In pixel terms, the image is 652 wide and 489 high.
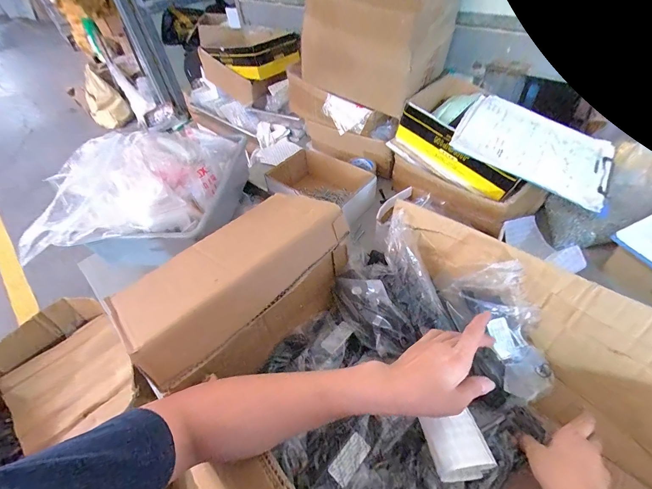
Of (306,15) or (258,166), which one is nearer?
(306,15)

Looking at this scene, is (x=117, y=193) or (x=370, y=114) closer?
(x=117, y=193)

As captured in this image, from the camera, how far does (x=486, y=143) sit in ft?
2.095

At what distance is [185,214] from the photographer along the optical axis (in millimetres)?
596

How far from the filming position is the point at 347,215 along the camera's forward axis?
0.760m

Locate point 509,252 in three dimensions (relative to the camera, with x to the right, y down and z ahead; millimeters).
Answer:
(288, 12, 486)

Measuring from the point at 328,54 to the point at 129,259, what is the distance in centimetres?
74.5

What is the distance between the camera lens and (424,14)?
0.620 meters

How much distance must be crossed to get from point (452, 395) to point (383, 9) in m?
0.877

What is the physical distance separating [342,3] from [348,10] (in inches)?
0.90

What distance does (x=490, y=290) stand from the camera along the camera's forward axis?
1.651 feet

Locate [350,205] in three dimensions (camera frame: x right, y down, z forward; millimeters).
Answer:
(60, -95, 748)

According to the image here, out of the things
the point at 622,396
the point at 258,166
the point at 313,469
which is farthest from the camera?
the point at 258,166

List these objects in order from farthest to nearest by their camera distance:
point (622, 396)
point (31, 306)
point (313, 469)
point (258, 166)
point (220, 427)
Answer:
point (31, 306) > point (258, 166) > point (622, 396) > point (313, 469) > point (220, 427)

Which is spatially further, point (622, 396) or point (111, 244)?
point (111, 244)

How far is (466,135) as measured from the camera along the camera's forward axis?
64.3 cm

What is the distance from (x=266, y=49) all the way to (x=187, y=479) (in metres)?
1.338

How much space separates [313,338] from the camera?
0.540m

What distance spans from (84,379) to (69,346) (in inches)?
5.74

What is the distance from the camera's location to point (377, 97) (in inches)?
37.97

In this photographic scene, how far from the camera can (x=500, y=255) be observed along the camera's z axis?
498mm

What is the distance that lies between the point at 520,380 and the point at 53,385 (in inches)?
53.14

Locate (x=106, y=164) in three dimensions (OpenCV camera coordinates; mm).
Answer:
(-423, -155, 597)
